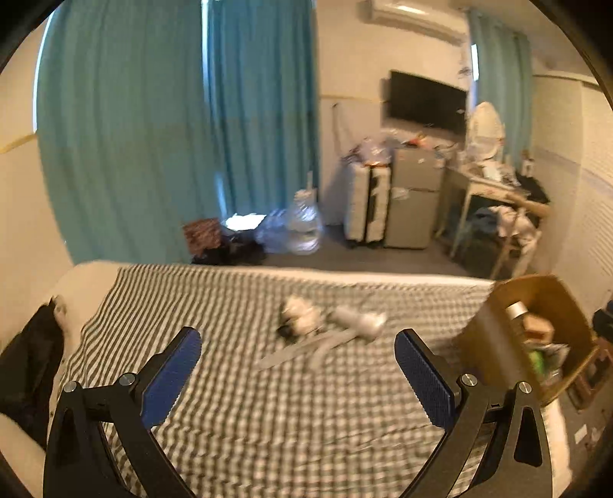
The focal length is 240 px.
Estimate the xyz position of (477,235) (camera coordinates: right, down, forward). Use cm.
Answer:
(145.2, -21.8, 149.1)

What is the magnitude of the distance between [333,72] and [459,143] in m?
1.228

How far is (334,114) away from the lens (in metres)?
1.619

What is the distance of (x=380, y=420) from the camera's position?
285 mm

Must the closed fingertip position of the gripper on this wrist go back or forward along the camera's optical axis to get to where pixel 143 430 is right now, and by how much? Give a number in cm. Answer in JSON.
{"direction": "back", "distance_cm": 8.9}

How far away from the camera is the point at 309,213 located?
5.178 feet

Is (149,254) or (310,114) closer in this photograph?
(149,254)

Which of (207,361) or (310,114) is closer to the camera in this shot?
(207,361)

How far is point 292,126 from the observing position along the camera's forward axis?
1.749 m

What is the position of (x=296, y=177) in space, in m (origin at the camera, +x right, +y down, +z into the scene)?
(-0.011, -0.743, 1.995)

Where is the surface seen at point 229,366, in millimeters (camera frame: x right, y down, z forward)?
(-121, 186, 378)

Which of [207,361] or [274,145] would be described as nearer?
[207,361]

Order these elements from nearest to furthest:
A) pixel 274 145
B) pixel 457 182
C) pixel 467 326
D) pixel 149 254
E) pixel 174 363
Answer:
1. pixel 174 363
2. pixel 467 326
3. pixel 149 254
4. pixel 457 182
5. pixel 274 145

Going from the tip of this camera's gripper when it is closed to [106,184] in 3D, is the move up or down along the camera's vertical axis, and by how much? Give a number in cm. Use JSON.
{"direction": "up", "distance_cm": 39.2}

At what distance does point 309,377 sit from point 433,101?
2.086 m

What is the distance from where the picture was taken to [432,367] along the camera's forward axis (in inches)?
2.85

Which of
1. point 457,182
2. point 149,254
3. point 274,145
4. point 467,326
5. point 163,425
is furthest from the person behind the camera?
point 274,145

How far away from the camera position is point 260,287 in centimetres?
52.0

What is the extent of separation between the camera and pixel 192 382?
34.9cm

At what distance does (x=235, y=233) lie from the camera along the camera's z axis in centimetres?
188.4

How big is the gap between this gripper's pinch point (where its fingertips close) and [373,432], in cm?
28.1

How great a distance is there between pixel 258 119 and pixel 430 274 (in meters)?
1.860

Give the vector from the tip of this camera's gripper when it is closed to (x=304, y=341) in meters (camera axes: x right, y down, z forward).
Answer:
(0.013, 0.109, 0.280)

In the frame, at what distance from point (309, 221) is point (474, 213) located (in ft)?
4.037

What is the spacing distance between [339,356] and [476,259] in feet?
6.268

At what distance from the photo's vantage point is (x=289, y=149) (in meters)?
1.862

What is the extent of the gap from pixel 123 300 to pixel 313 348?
50.2cm
